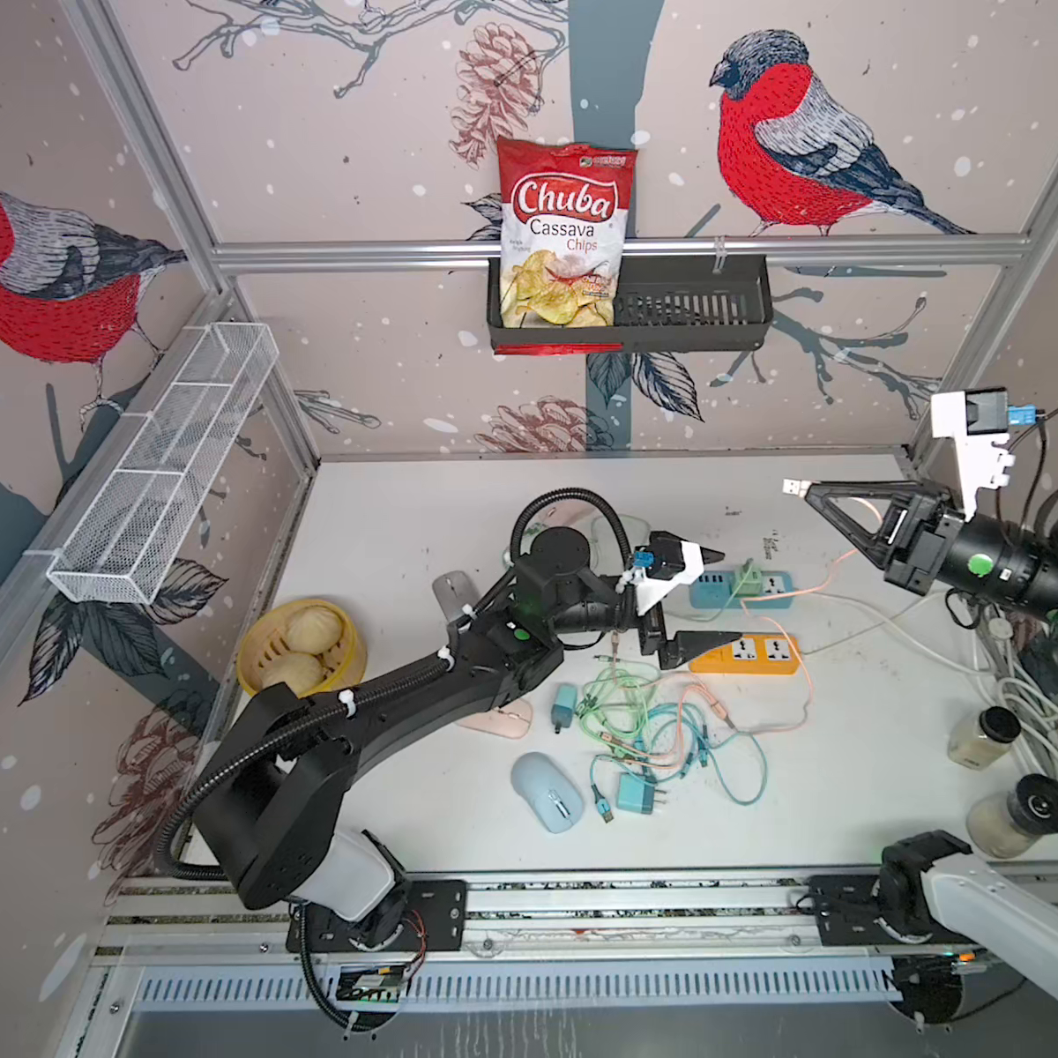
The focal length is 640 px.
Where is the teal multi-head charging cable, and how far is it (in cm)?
(645, 756), 85.4 cm
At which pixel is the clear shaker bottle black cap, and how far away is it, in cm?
(980, 742), 81.2 cm
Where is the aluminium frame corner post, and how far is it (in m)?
(117, 73), 0.756 m
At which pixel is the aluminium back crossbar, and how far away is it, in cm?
(625, 247), 89.1 cm
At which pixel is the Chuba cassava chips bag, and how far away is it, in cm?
(564, 209), 84.4 cm
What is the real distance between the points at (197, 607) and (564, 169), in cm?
80.7
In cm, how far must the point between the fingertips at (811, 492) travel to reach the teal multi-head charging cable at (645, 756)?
49.4
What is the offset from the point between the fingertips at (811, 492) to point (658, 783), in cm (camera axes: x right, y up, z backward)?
-8.4, -37.2, -32.6
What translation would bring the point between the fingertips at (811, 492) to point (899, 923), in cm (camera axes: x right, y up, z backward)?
15.4, -45.3, -16.8
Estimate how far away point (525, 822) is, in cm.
81.8
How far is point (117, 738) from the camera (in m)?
0.782
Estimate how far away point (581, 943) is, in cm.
73.2
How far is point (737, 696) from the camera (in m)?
0.927
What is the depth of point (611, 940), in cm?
73.4
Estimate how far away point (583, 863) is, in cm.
81.0
